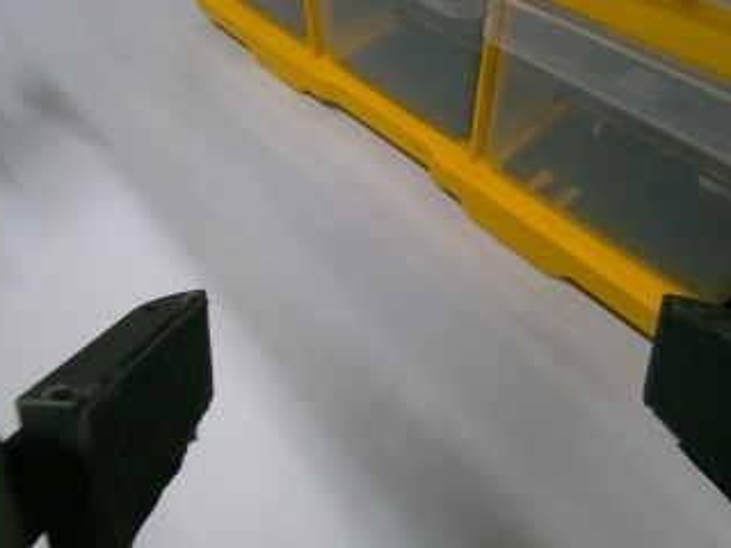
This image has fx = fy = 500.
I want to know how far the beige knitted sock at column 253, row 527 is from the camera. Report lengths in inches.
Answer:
I can't answer that: there isn't a beige knitted sock in the photo.
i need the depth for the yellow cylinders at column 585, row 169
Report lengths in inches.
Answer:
I can't tell, because I don't see any yellow cylinders.
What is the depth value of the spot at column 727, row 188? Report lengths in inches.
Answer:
Depth: 5.8 in.
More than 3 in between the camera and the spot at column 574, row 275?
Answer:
yes
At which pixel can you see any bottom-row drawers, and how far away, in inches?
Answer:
column 649, row 172, 6.5 in
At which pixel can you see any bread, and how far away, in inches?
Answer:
I don't see any bread in this image.
